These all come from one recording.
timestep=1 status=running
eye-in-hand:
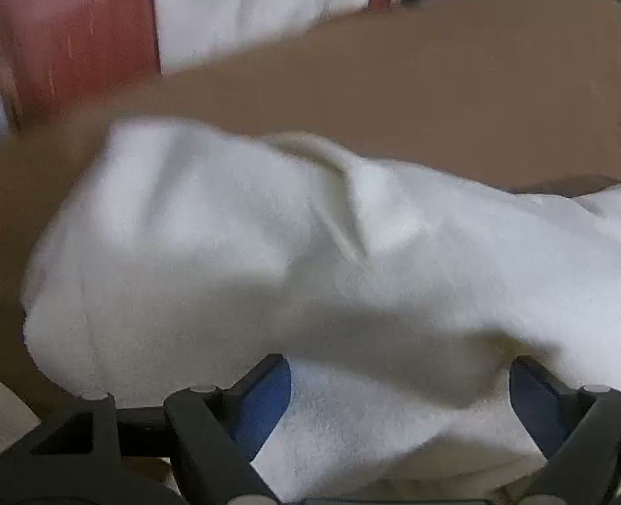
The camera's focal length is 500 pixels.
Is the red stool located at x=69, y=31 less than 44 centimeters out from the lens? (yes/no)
yes
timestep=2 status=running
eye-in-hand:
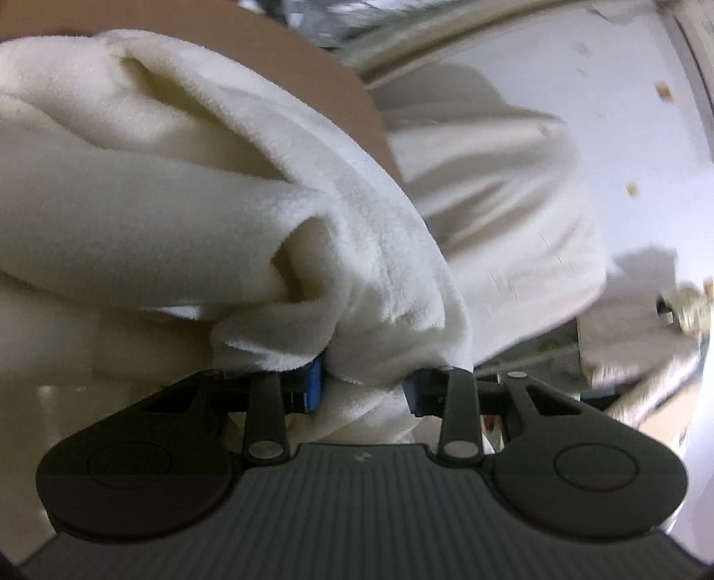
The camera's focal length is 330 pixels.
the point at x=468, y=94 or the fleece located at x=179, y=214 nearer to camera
The fleece located at x=179, y=214, by the look of it.
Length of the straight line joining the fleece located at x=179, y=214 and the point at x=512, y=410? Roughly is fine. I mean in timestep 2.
It comes to 10 centimeters.
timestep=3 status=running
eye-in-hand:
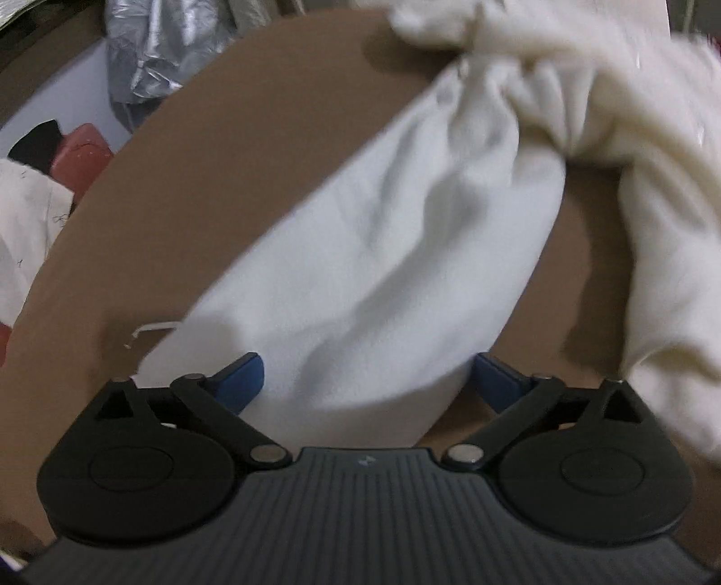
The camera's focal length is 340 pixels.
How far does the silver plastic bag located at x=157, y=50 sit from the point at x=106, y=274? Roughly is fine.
It's about 69 centimeters.
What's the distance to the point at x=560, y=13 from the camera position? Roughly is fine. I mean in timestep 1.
54 centimeters.
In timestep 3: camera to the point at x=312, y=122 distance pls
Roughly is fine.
The point at x=312, y=122 sits about 28 centimeters away.
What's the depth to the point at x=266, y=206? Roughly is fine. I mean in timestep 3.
Roughly 23 centimeters from the viewpoint.
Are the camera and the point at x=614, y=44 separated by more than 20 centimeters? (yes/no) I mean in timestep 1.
yes
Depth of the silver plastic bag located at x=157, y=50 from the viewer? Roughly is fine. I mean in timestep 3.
I'd say 53 centimeters.
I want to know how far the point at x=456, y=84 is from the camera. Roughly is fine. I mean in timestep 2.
It's about 109 centimeters away.
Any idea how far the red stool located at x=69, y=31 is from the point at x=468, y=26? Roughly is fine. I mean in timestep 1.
~37 centimeters
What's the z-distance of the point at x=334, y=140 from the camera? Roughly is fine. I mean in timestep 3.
Around 26 centimeters.
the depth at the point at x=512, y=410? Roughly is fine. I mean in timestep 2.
About 8 centimeters from the camera.
